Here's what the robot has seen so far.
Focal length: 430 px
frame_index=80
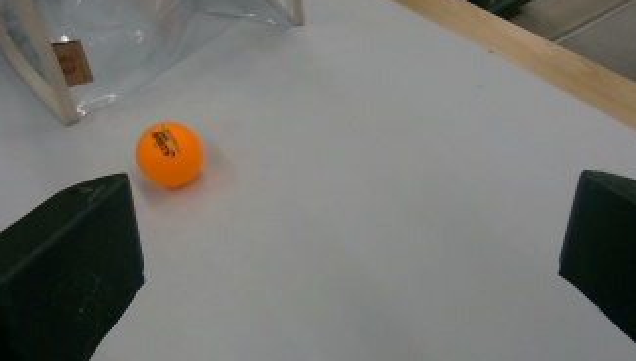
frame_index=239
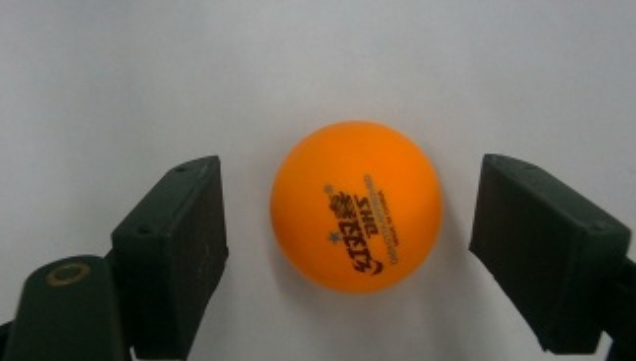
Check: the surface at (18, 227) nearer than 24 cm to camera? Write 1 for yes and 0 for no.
1
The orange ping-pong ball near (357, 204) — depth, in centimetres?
8.3 cm.
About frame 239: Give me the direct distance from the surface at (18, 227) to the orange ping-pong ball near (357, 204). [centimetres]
10.3 cm.
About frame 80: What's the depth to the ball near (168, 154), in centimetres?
25.1 cm.
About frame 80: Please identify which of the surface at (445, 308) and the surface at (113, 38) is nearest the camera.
The surface at (445, 308).
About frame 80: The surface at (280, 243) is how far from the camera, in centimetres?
24.9 cm.
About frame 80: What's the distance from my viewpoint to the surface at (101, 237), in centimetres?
7.4 cm.
